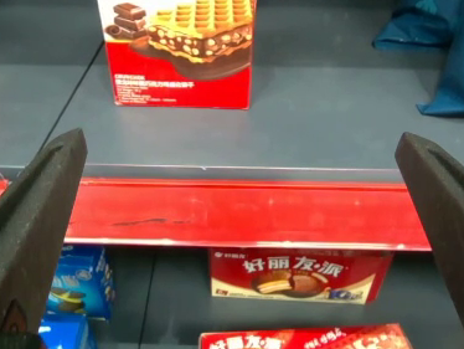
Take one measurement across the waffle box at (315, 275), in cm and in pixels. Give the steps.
Real size ≈ 26.4 cm
Opposite edges: (212, 272), (384, 278)
Size in the image = √((384 − 212)² + (278 − 272)²) = 172 px
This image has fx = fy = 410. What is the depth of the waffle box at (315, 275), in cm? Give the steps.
Depth = focal length × real size / size in the image = 410 × 26.4 / 172 = 62.9 cm
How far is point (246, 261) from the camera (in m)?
0.618
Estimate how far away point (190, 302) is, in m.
0.651
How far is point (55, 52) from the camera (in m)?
0.388
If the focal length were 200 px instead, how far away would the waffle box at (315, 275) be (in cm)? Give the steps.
Depth = focal length × real size / size in the image = 200 × 26.4 / 172 = 30.7 cm
